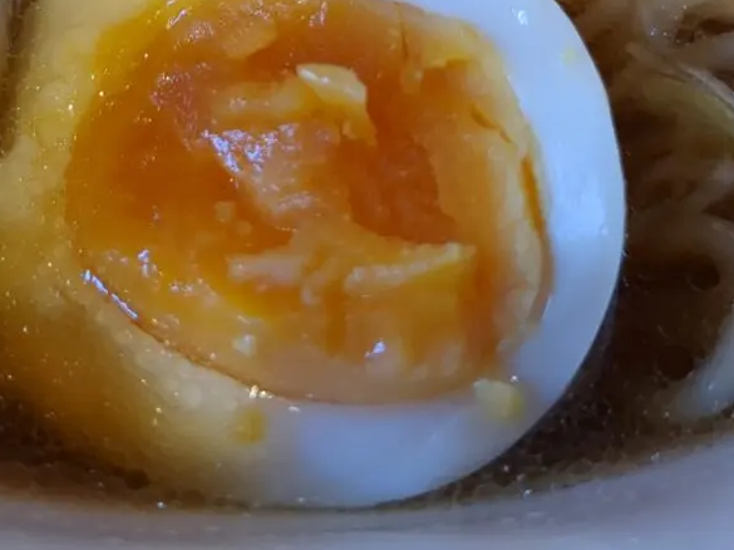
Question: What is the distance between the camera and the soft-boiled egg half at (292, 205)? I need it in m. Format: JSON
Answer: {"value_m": 0.122}

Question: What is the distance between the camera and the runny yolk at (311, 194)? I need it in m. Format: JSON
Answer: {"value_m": 0.122}

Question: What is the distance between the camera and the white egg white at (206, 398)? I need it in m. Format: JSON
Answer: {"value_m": 0.123}

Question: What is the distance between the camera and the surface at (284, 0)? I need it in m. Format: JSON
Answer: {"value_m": 0.128}

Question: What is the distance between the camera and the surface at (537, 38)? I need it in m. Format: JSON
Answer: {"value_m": 0.128}

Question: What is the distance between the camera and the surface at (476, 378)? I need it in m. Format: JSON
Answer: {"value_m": 0.125}

